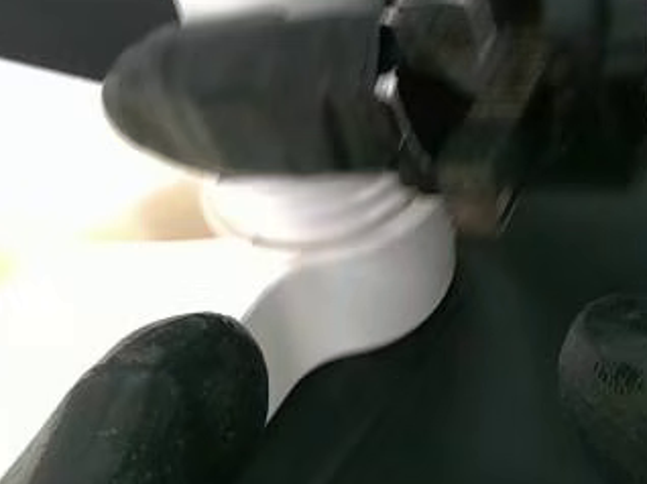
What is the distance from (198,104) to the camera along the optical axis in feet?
0.483

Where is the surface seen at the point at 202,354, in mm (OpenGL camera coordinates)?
(-13, -12, -86)

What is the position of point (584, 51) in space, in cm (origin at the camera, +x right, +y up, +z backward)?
(3.6, 2.6, -11.3)

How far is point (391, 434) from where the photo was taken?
18.9 centimetres

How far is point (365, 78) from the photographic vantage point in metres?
0.125

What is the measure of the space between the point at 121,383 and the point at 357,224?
0.113 meters

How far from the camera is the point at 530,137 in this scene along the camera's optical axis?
116 mm

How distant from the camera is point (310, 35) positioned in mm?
133

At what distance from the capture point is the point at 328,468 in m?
0.185

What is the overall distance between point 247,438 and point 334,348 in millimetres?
103

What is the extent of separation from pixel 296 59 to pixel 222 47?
0.058 feet

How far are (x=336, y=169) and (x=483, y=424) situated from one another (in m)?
0.079

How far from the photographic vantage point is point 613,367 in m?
0.087

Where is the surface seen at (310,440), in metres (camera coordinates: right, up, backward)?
(-0.003, -0.046, -0.192)

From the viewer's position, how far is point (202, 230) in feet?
0.705

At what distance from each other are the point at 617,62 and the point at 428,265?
9.4 cm

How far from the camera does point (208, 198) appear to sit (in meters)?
0.195
